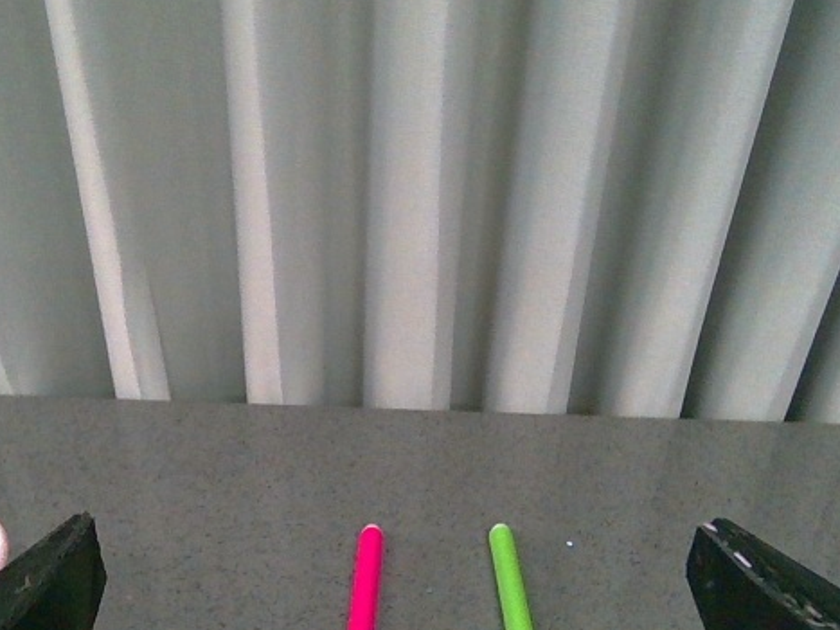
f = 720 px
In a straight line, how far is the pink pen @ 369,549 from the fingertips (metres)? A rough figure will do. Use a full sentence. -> The Euclidean distance from the gripper fingertips to the pink pen @ 369,549 is 0.38m.
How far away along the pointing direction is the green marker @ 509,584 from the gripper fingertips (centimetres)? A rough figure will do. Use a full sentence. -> Looking down the gripper's axis, the fingertips are behind the green marker @ 509,584 by 24cm.
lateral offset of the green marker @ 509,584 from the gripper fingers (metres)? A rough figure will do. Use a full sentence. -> Compared with the fingertips, the green marker @ 509,584 sits off to the side by 0.11m to the right.
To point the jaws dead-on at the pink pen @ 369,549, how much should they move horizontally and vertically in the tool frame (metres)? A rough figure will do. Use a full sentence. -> Aligning the claw with the pink pen @ 369,549 in gripper coordinates takes 0.02m to the right and 0.26m down.
